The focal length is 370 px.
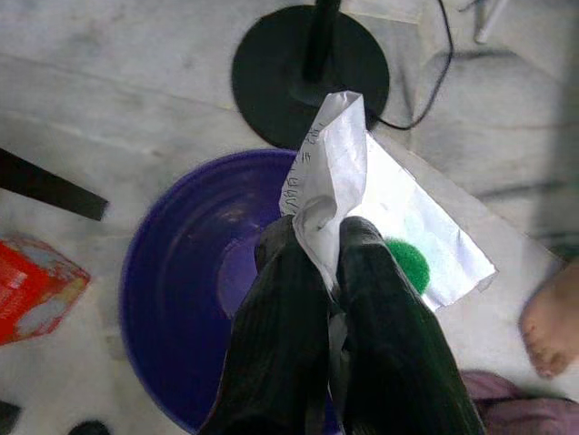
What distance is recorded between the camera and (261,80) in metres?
0.648

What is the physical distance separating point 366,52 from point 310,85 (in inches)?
4.96

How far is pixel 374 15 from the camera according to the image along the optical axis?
70.7 centimetres

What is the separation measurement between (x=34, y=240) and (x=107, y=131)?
8.47 inches

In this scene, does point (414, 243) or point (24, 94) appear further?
point (24, 94)

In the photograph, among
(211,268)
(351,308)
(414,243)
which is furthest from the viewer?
(211,268)

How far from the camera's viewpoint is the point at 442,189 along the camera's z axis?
66.9cm

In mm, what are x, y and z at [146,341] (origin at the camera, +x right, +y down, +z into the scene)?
(-133, 116, 340)

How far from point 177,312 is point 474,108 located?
2.112 feet

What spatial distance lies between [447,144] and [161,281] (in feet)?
1.847

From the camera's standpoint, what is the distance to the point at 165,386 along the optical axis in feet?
1.091

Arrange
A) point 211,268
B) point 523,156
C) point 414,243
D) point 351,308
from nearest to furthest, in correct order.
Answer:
point 351,308 < point 414,243 < point 211,268 < point 523,156

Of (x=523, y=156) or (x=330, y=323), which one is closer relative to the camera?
(x=330, y=323)

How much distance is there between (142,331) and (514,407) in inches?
22.63

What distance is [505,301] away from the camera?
65.3 cm

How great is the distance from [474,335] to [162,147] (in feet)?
2.099

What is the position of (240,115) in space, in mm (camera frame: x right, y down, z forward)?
(-89, -184, 656)

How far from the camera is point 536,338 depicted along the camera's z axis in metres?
0.631

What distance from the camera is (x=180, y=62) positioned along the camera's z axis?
2.171 ft

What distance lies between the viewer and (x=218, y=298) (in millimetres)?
575

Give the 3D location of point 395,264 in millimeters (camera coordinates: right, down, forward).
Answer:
(20, 9, 68)

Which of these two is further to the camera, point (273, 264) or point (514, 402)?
point (514, 402)

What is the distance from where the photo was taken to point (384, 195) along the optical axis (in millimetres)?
113
